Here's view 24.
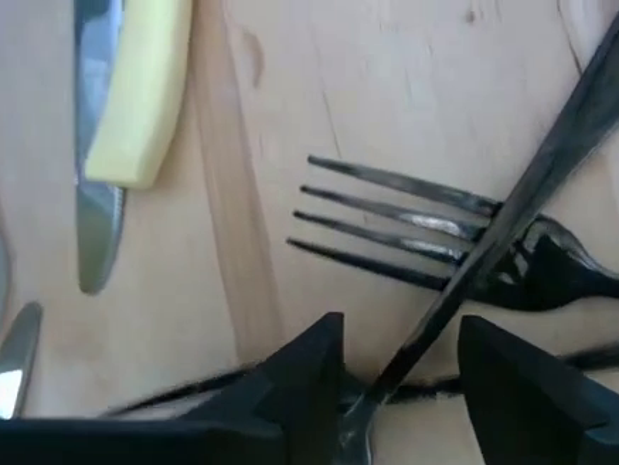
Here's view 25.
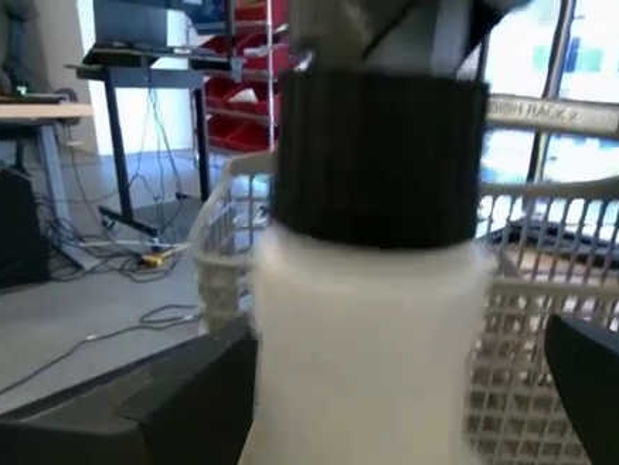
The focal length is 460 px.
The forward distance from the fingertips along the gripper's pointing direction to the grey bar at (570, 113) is 16.8cm.
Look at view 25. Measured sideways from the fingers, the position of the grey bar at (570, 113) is 10.5cm to the right.
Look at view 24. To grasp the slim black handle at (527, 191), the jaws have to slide right.
